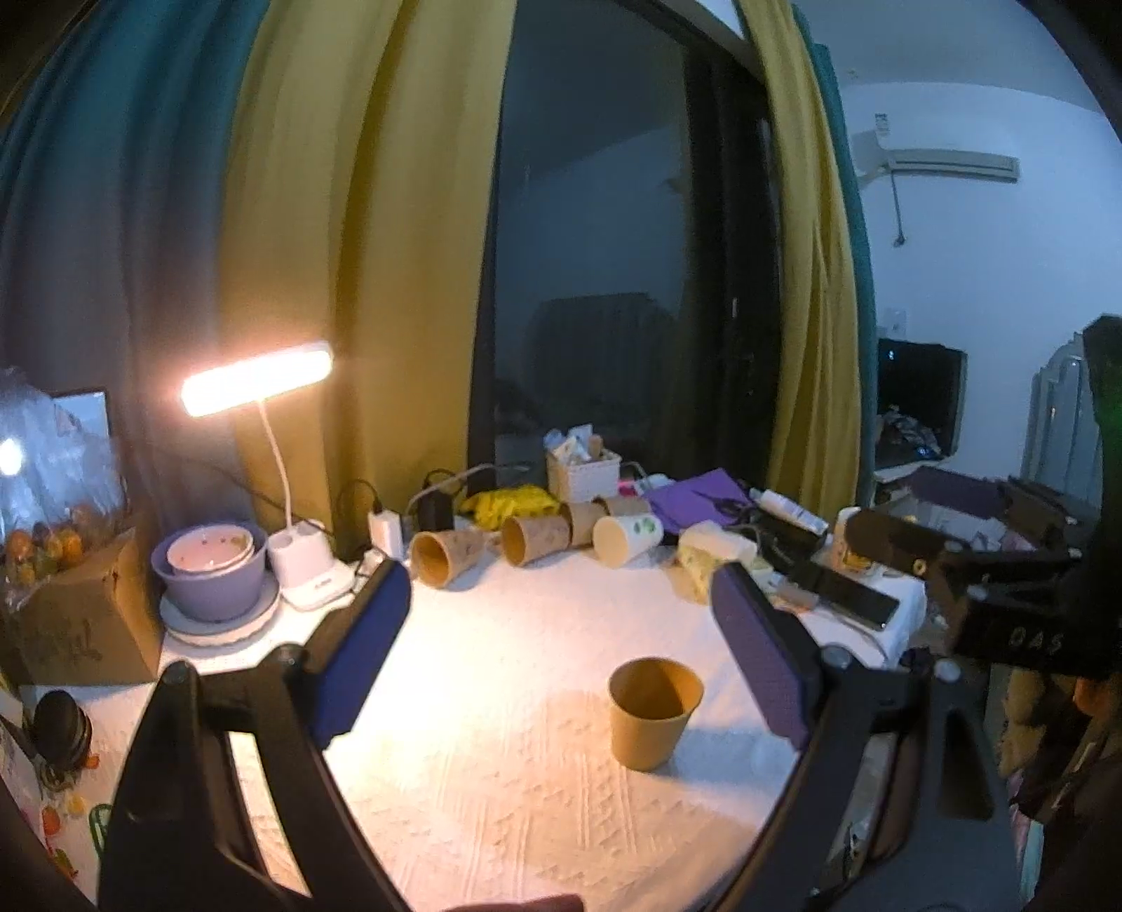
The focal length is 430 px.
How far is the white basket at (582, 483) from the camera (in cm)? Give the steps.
Physical size ≈ 11.8 cm
Opposite edges: (548, 477), (619, 474)
Apparent size = √((619 − 548)² + (477 − 474)²) = 71 px
Depth = focal length × physical size / apparent size = 430 × 11.8 / 71 = 71.5 cm
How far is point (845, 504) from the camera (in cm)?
108.4
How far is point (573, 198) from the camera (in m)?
0.798
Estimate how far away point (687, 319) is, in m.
1.154
